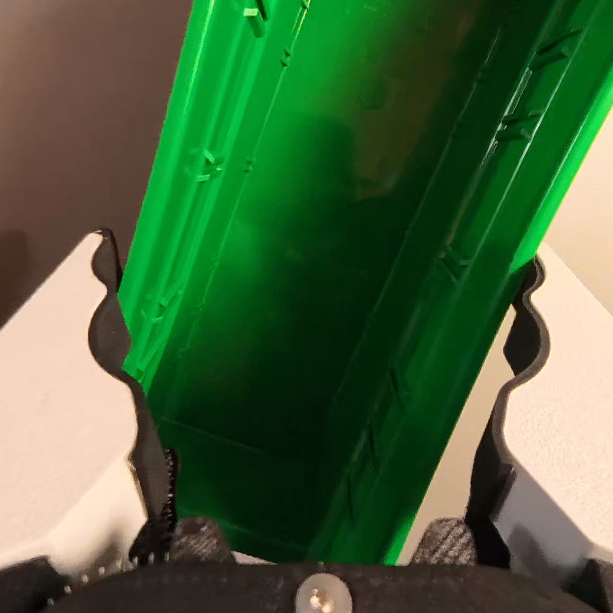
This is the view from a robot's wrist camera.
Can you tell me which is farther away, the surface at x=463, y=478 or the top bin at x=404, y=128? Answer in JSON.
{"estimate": "surface at x=463, y=478"}
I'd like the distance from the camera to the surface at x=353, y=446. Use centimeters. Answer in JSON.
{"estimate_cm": 20.2}
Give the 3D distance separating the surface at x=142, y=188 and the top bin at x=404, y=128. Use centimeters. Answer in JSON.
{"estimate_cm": 18.1}
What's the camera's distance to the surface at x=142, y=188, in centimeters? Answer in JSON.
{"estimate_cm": 30.3}
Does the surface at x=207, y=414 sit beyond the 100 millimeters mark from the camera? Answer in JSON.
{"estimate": true}
